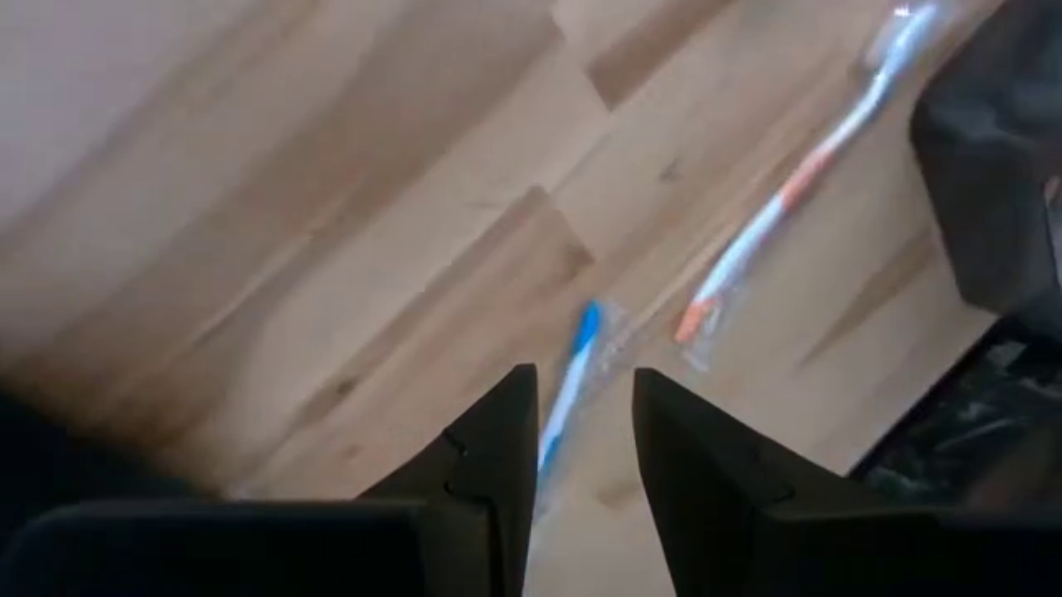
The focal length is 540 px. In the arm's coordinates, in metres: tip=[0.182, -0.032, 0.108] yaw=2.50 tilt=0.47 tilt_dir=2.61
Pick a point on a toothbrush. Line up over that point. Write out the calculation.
Toothbrush: pixel (905, 35)
Where the gripper would land: (428, 274)
Offset right in the picture ≈ 0.237 m
Offset up in the picture ≈ 0.099 m
Picture right, in the arm's axes = (cos(yaw), sin(yaw)) = (cos(2.50), sin(2.50)) = (-0.801, 0.598)
Picture up, in the arm's axes = (-sin(yaw), cos(yaw)) = (-0.598, -0.801)
Move = offset right × picture right + offset up × picture up = 0.237 × (-0.801, 0.598) + 0.099 × (-0.598, -0.801) = (-0.249, 0.062) m
Target = tip + move = (0.182, -0.032) + (-0.249, 0.062) = (-0.067, 0.030) m
Length of the move = √((-0.249)² + 0.062²) = 0.257 m
Lined up before the move (within 0.02 m)? 0.257 ≥ 0.02, so no
